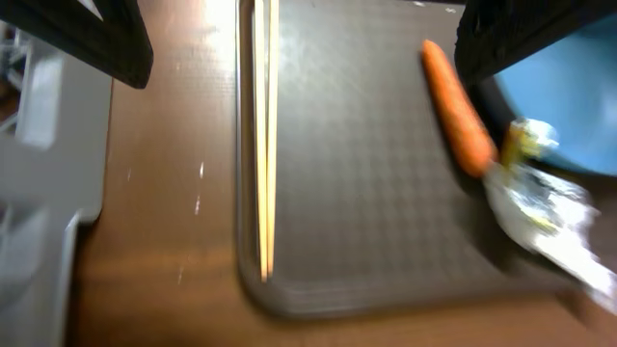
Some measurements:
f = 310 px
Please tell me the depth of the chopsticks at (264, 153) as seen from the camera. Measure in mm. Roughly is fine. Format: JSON {"result_mm": 255}
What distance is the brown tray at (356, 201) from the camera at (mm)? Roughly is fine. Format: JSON {"result_mm": 261}
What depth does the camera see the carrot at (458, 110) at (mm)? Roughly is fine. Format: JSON {"result_mm": 269}
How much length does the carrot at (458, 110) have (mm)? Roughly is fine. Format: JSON {"result_mm": 123}
